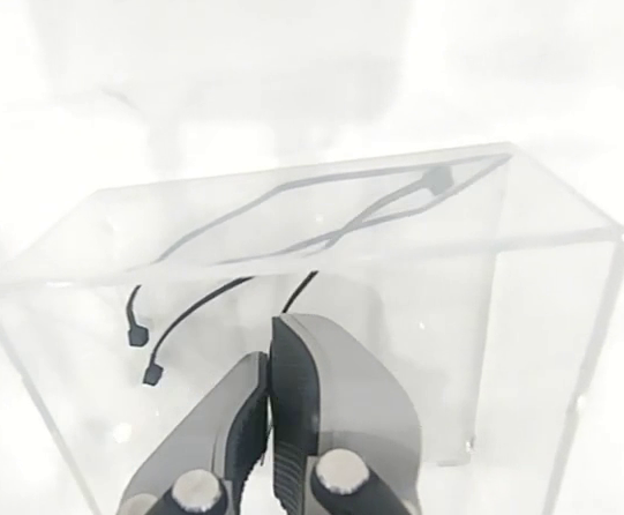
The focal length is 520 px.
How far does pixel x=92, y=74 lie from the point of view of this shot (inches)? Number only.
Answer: 4.0
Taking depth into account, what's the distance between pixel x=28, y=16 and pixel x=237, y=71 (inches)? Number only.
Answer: 1.5
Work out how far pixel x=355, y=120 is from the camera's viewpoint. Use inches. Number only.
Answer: 4.2
